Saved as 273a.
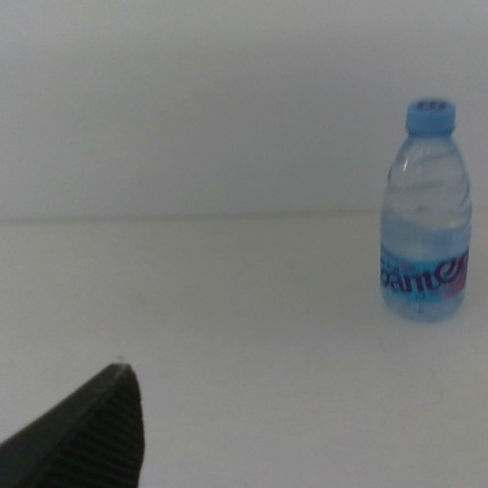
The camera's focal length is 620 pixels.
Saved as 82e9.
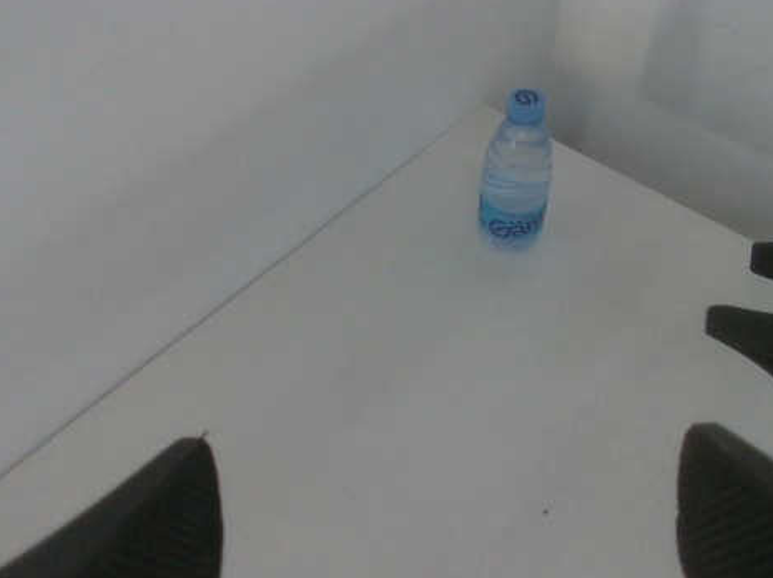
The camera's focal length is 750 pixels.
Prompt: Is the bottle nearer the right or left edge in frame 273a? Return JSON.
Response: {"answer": "right"}

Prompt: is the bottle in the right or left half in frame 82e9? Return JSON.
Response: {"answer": "right"}

